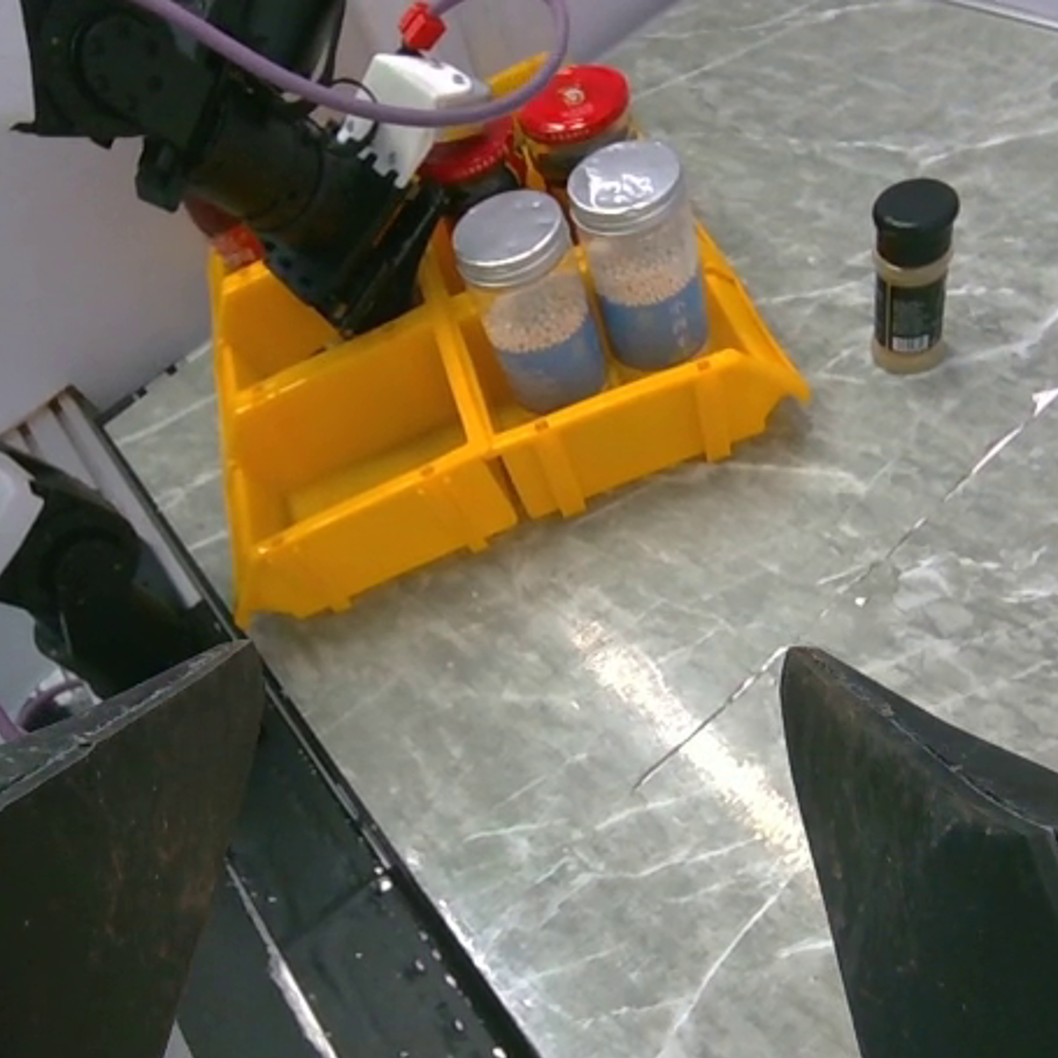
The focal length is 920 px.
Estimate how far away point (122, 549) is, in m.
0.470
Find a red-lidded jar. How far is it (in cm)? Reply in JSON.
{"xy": [580, 115], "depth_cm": 51.5}
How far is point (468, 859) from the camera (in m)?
0.442
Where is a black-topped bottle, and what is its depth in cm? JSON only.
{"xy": [914, 215], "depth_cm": 44.9}
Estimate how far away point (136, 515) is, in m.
0.640
